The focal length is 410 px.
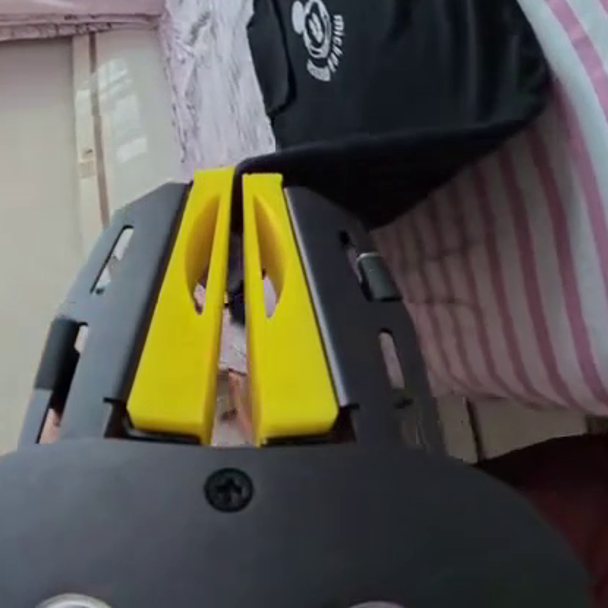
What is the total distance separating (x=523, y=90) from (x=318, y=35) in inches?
15.84

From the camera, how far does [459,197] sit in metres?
0.415

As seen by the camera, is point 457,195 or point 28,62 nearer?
point 457,195

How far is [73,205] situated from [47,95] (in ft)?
2.487

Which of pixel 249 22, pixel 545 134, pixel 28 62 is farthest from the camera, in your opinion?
pixel 28 62

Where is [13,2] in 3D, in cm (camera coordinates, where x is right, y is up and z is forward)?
(-169.2, 166.2, 151.7)

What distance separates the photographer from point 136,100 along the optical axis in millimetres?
2077

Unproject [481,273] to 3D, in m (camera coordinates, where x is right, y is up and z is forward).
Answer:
(0.191, 0.024, 0.429)

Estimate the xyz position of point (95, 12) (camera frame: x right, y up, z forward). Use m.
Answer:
(-1.243, 1.701, 1.802)

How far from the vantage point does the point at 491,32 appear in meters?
0.297

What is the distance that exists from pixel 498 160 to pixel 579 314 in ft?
0.518

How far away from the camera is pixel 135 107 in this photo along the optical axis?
2.075 meters

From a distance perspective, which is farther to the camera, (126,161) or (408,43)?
(126,161)

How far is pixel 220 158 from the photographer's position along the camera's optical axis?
149.2 cm

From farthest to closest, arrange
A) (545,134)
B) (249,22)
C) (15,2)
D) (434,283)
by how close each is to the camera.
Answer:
(15,2)
(249,22)
(434,283)
(545,134)

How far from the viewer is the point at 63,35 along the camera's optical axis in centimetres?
193.6

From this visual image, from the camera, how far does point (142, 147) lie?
2092 mm

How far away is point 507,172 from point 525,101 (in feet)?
0.227

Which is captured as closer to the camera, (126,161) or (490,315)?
(490,315)

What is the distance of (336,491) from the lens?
0.190 ft

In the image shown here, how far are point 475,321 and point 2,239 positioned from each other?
90.32 inches

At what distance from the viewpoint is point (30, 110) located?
6.173 ft

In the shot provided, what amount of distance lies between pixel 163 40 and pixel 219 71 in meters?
1.279
